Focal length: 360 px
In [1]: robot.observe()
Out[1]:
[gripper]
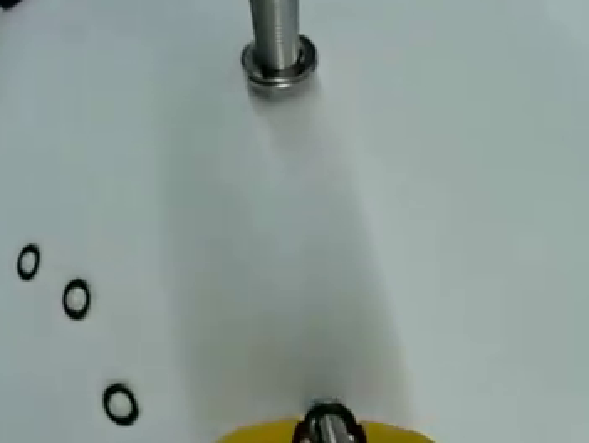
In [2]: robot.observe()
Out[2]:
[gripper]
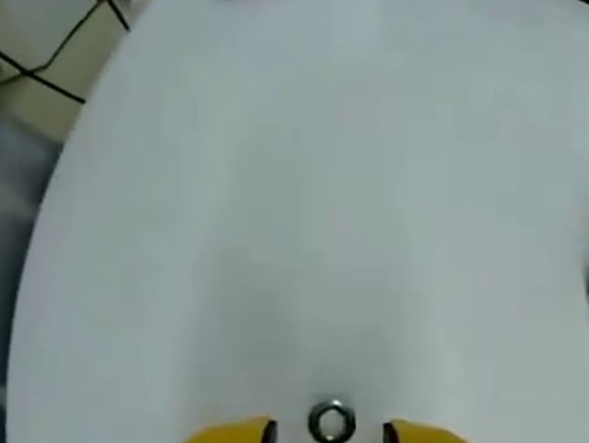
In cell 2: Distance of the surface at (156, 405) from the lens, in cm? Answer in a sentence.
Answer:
From the lens, the surface at (156, 405) is about 13 cm away.
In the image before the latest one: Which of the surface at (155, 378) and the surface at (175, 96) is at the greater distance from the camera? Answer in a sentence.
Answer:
Of the surface at (155, 378) and the surface at (175, 96), the camera is farther from the surface at (175, 96).
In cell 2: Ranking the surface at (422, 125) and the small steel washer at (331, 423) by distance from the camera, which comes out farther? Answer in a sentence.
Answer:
Out of the surface at (422, 125) and the small steel washer at (331, 423), the one further from the camera is the surface at (422, 125).
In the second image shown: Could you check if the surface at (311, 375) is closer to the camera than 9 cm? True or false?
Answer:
false
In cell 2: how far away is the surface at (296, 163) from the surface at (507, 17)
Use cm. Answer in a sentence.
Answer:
A straight line from the surface at (507, 17) to the surface at (296, 163) would be 25 cm long.
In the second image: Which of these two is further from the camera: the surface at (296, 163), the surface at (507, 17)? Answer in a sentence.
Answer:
As for the surface at (296, 163) and the surface at (507, 17), the farther away is the surface at (507, 17).
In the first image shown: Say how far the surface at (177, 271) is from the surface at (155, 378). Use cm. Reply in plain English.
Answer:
Straight-line distance, the surface at (177, 271) to the surface at (155, 378): 5 cm.
